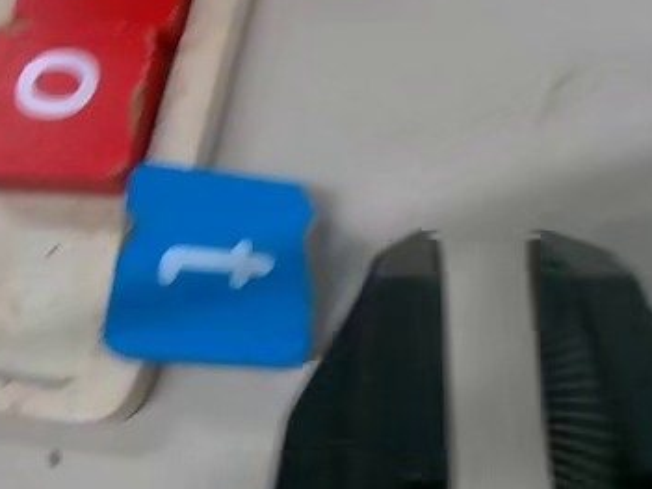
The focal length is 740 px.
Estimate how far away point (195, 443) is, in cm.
12.1
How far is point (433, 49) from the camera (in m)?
0.150
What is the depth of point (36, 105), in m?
0.131
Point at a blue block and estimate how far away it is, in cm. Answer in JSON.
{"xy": [212, 285], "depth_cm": 11.7}
